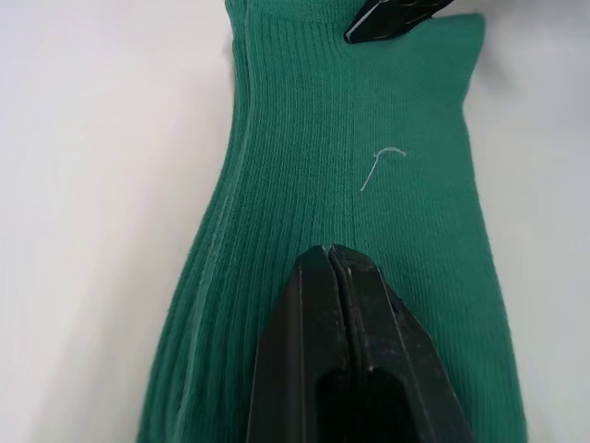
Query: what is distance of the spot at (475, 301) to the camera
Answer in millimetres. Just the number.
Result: 95
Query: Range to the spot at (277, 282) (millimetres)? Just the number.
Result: 89
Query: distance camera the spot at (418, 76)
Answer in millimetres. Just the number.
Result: 142
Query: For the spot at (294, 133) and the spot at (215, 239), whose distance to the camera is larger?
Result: spot at (294, 133)
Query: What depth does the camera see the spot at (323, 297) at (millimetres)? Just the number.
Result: 66
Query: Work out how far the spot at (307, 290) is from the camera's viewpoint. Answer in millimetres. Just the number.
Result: 68
